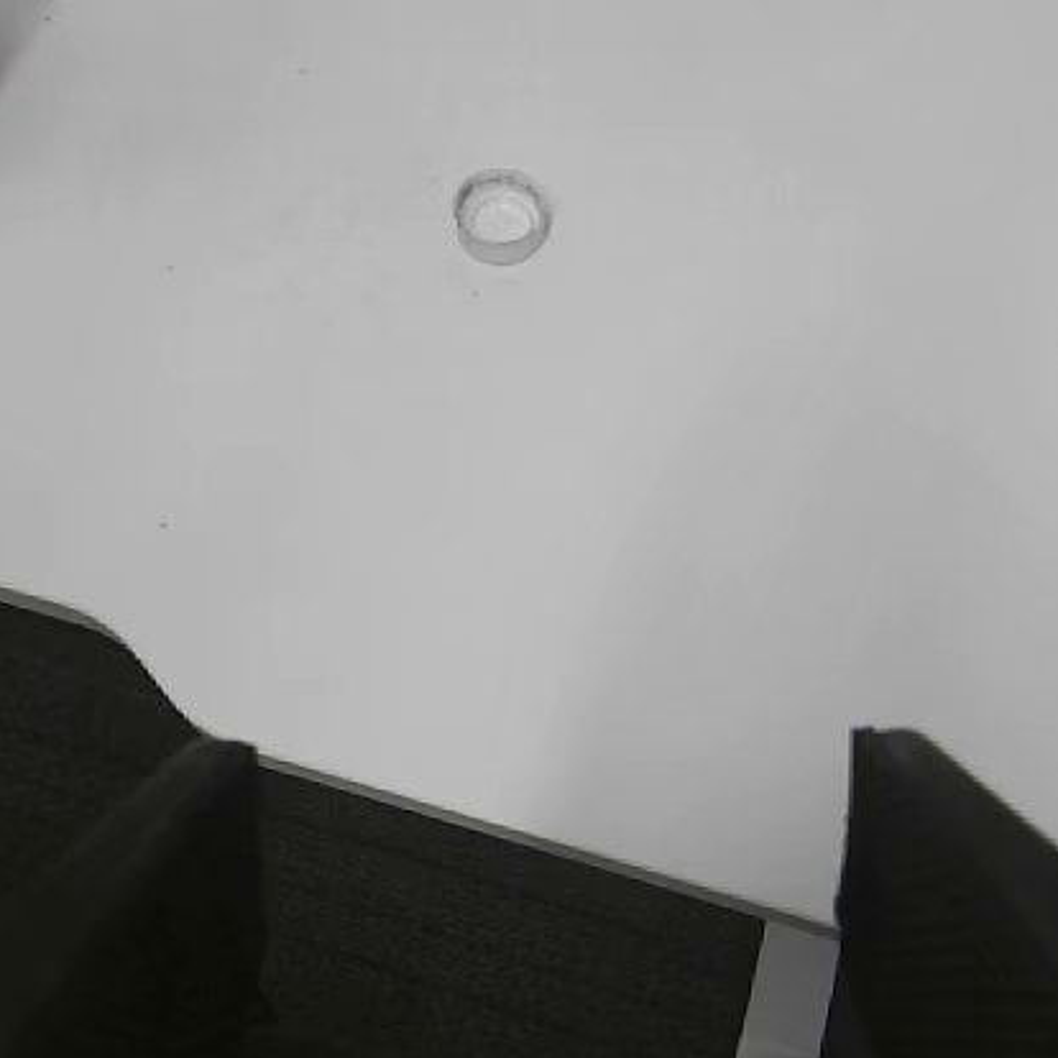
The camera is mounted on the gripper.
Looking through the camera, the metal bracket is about 93 cm away.
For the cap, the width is 3 cm.
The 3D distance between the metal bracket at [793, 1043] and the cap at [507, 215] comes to 72 cm.
